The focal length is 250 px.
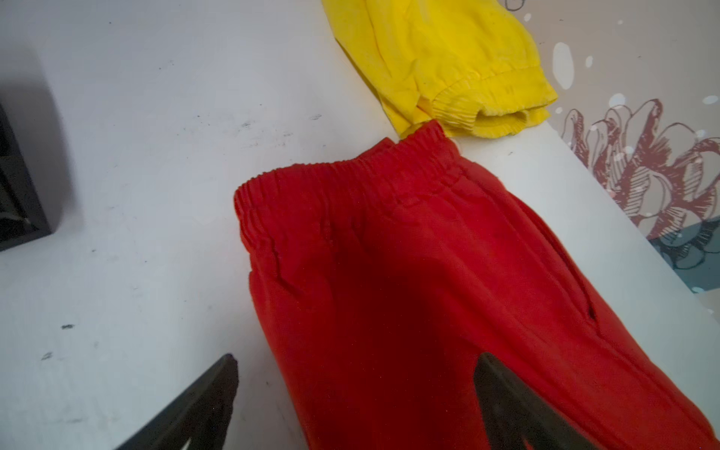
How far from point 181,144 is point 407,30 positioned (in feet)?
0.86

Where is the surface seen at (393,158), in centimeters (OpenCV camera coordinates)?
(2.3, -4.0, 17.1)

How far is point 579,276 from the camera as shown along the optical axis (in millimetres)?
180

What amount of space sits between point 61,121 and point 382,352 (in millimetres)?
225

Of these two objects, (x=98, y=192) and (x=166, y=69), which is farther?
(x=166, y=69)

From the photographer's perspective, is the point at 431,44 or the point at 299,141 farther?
the point at 431,44

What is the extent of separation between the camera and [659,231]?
14.94 inches

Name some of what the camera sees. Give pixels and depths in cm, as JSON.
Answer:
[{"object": "red shorts", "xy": [389, 273], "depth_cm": 14.6}, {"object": "yellow shorts", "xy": [448, 58], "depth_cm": 27.1}]

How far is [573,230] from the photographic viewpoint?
0.30 m

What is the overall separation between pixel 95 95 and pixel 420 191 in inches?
8.68

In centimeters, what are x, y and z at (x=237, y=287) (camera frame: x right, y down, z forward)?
(-7.1, 3.6, 14.8)

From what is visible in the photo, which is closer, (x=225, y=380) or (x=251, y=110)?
(x=225, y=380)

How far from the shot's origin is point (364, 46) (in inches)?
10.26

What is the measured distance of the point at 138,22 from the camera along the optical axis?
19.9cm

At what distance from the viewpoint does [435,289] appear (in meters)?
0.15

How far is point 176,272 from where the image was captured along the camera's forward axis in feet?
0.46

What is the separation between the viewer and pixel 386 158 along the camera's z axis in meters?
0.17

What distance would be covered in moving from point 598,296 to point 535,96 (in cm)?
23.5
